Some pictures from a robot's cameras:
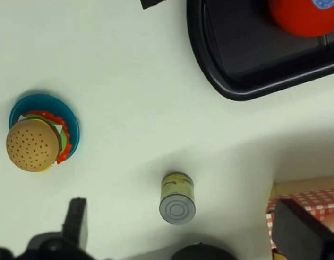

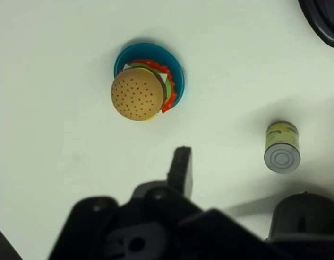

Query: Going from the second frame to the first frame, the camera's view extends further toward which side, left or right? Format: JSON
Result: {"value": "right"}
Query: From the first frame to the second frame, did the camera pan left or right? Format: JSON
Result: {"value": "left"}
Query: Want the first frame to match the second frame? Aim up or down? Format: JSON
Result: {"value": "down"}
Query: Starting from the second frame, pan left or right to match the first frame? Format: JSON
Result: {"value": "right"}
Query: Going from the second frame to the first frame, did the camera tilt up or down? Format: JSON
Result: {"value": "up"}
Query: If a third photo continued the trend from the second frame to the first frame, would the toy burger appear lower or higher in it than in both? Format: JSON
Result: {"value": "lower"}
